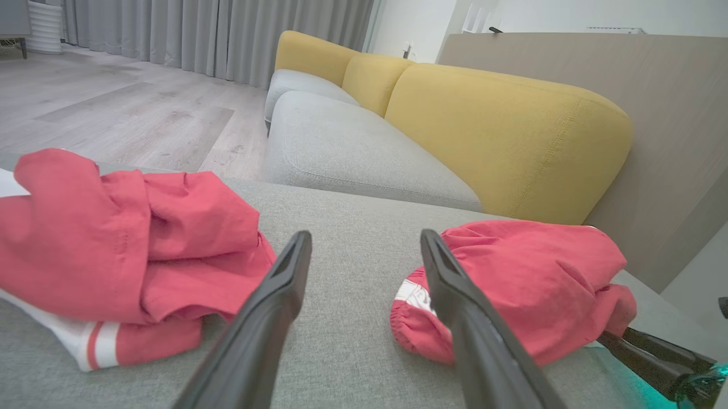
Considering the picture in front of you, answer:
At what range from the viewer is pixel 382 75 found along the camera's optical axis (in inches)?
66.85

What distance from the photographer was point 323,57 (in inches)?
97.53

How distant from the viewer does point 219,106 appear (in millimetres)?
2046

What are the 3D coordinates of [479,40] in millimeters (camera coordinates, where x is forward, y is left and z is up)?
(1411, -596, 918)

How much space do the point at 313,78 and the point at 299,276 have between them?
2.388 m

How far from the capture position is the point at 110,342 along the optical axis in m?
0.136

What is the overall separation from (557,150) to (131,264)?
0.817 m

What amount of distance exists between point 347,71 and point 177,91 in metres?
1.393

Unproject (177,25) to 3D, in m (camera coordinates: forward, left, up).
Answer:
(2.712, 1.893, 1.955)

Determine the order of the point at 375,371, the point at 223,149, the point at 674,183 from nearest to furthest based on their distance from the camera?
the point at 375,371
the point at 674,183
the point at 223,149

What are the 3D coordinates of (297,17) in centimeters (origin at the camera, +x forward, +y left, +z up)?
(298.0, 72.7, 218.8)

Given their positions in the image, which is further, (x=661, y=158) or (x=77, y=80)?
(x=77, y=80)

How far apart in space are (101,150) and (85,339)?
1308 mm

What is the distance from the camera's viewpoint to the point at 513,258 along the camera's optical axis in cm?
22.3

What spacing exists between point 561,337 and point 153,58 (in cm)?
389.7

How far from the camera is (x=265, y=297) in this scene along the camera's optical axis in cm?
7.4

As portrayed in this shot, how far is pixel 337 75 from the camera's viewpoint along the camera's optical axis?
8.409 ft

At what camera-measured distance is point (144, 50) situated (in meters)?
2.734

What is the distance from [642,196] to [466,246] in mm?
806

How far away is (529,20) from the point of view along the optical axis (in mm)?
1427

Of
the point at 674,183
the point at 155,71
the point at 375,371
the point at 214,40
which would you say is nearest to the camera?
the point at 375,371

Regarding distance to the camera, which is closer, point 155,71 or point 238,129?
point 238,129

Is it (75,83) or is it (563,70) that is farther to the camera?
(75,83)
